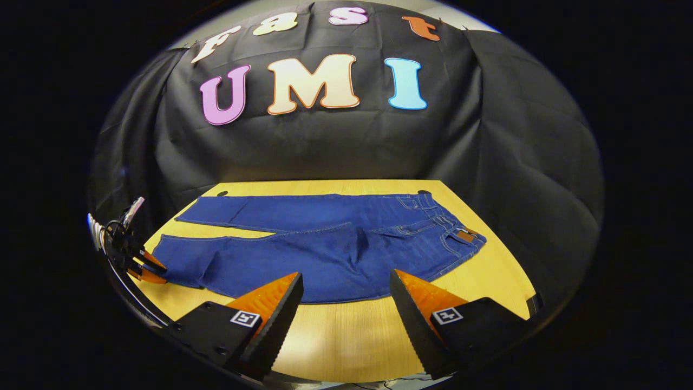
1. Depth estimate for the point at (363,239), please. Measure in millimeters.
Estimated at 361mm.
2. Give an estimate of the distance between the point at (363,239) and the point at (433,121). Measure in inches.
About 28.0in.
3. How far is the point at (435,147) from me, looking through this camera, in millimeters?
740mm or so.
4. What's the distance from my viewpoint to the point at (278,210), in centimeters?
Maybe 48.9cm.
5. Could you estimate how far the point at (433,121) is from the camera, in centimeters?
About 67.4cm.
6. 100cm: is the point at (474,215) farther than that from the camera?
No
